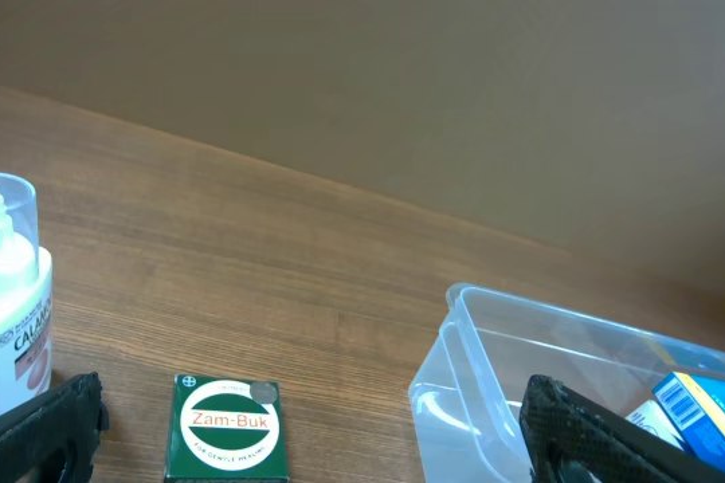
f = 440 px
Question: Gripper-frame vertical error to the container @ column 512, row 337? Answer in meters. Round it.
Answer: 0.13 meters down

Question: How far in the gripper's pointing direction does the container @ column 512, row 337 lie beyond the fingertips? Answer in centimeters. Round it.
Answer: 18 centimeters

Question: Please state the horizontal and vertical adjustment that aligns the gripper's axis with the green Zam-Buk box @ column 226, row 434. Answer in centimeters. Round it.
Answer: 5 centimeters left, then 13 centimeters down

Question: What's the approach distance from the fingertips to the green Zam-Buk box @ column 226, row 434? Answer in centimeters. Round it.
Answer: 10 centimeters

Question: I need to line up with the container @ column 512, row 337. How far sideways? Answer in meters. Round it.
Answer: 0.14 meters right

